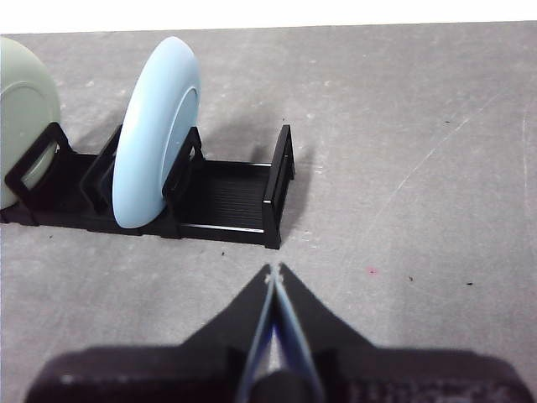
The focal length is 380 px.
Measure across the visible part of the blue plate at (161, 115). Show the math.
Actual size ≈ 18.2 cm
Edge pixels: (120, 226), (187, 45)
Apparent size = √((187 − 120)² + (226 − 45)²) = 193 px
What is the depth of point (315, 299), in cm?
10.3
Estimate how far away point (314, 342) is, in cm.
8.0
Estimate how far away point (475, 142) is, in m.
0.485
